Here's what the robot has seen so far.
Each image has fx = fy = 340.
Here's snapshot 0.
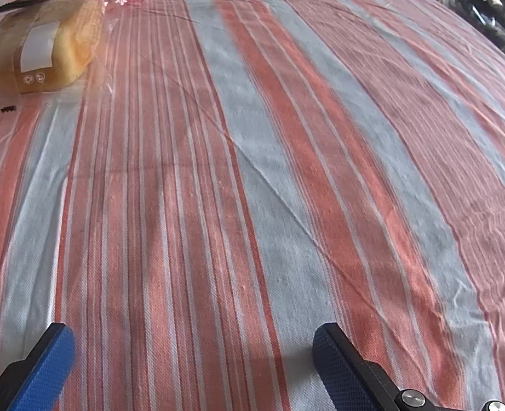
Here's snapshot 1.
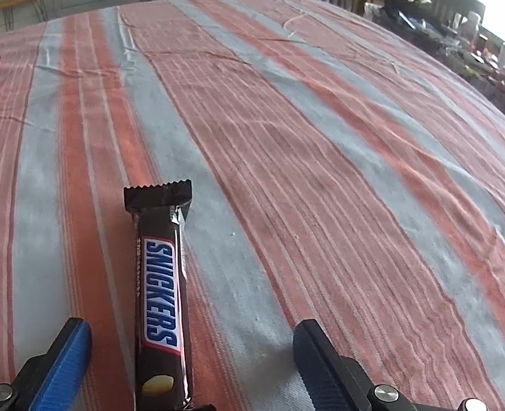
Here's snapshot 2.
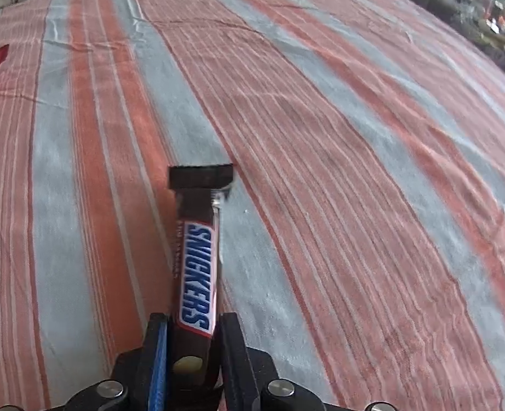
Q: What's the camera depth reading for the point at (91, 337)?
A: 0.115 m.
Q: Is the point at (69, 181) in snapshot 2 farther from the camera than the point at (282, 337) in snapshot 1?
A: Yes.
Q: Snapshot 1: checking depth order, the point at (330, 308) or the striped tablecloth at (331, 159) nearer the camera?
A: The point at (330, 308).
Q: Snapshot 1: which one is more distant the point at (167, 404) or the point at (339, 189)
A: The point at (339, 189).
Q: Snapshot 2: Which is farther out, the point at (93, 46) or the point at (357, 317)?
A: The point at (93, 46).
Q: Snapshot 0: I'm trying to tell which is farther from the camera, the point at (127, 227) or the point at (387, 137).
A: The point at (387, 137).
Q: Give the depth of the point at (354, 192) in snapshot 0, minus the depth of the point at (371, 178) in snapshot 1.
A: -0.031 m.
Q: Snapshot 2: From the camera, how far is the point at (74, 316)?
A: 0.119 m.
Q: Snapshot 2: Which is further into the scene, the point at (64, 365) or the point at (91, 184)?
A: The point at (91, 184).
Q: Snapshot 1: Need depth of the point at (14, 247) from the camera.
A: 0.128 m.
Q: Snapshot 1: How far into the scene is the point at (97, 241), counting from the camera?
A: 0.138 m.
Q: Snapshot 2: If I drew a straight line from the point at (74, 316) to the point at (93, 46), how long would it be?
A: 0.235 m.
